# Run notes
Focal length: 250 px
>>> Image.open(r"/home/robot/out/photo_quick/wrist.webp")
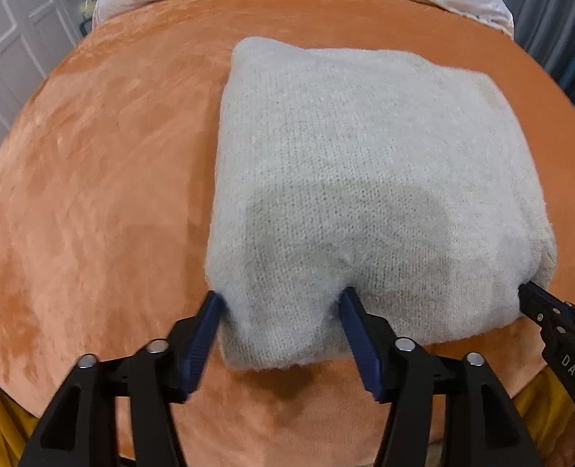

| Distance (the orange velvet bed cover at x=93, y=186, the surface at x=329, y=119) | 0.222 m |
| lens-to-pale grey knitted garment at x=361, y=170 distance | 0.114 m |
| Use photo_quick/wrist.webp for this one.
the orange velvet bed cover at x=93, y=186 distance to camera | 0.193 m |
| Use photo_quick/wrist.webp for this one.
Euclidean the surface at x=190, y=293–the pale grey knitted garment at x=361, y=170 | 0.126 m |
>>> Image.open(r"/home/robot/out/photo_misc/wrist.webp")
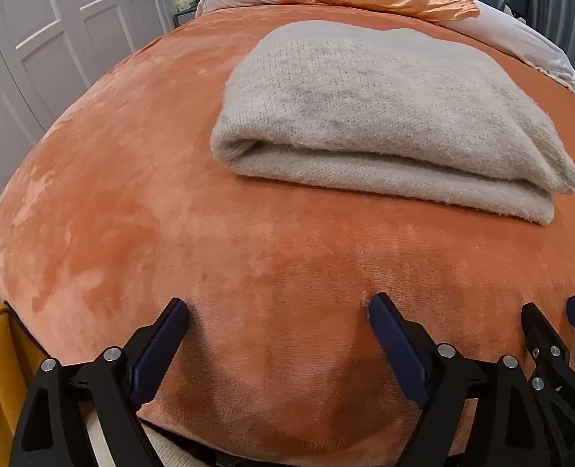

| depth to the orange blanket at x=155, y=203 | 0.147 m |
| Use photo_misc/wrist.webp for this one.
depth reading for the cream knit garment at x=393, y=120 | 0.108 m |
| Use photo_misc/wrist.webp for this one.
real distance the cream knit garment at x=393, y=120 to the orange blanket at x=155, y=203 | 0.147 m |
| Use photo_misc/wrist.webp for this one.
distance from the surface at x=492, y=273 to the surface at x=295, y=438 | 0.131 m |
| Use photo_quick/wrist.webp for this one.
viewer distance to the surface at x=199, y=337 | 0.080 m |
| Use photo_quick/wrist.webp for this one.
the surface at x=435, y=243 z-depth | 0.109 m |
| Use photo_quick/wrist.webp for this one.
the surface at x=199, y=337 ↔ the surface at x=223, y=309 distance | 0.030 m |
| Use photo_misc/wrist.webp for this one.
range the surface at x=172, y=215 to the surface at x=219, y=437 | 0.122 m |
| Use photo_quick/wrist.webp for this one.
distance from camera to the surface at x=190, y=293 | 0.154 m |
